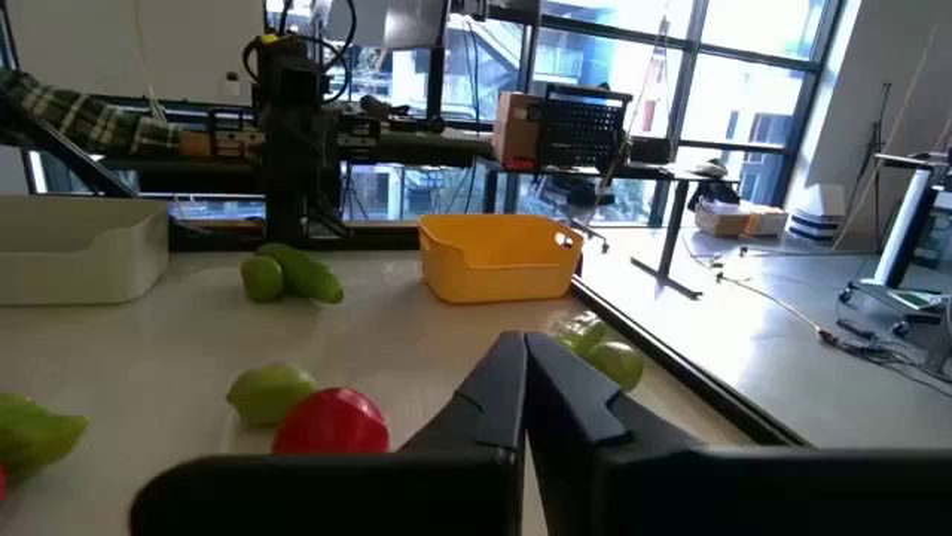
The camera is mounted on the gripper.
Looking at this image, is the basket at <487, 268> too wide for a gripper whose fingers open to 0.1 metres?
yes

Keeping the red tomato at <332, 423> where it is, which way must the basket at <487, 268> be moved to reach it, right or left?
left

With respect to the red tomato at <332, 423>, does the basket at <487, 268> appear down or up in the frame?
up

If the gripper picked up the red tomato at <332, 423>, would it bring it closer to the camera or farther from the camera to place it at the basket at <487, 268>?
farther

